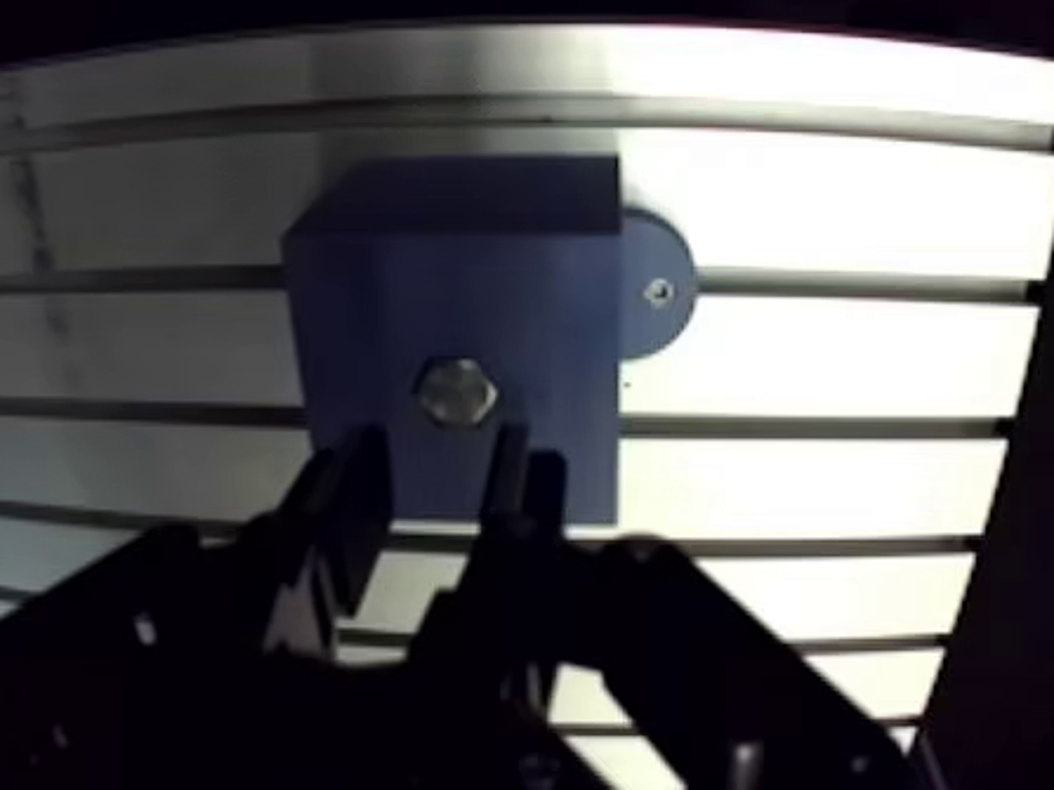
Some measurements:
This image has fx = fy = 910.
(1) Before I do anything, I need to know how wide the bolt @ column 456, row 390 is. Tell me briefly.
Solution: Looks like 1.8 cm.
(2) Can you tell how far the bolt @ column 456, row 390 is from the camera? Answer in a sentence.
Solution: It's roughly 20.0 cm from the lens.
